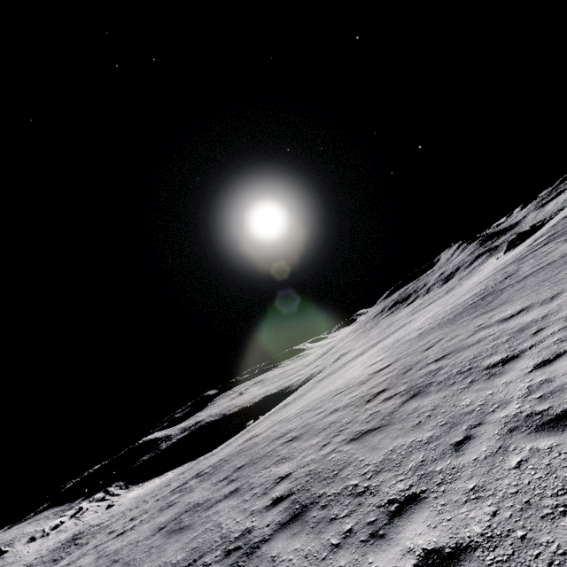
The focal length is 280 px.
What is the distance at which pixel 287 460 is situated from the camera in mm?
8180

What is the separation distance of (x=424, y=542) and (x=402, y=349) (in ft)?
40.9

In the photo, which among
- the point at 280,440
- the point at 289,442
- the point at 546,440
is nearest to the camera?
the point at 546,440

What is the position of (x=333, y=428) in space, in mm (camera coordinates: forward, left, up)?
(8555, -1510, -4371)

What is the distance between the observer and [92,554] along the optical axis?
10.7m

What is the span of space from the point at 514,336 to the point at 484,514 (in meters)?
5.82

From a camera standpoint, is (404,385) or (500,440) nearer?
(500,440)

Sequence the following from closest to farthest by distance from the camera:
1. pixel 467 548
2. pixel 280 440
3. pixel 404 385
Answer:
pixel 467 548 < pixel 404 385 < pixel 280 440

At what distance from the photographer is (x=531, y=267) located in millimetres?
15070

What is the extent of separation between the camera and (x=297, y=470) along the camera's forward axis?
22.9ft

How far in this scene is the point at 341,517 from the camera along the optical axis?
167 inches

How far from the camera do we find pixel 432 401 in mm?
6293

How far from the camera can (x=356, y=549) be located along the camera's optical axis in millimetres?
3486

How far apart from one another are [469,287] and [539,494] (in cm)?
2739

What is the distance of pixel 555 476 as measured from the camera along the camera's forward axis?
9.21ft

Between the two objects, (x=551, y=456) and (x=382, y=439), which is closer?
(x=551, y=456)

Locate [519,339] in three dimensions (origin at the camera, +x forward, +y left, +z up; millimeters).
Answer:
(6777, -5644, -1345)

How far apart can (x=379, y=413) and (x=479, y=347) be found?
335 centimetres

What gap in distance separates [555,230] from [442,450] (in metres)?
28.7

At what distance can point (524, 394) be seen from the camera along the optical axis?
449 centimetres

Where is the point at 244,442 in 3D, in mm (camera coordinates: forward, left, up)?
(16266, 2211, -9124)

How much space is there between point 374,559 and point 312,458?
422 cm

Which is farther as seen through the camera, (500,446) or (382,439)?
(382,439)
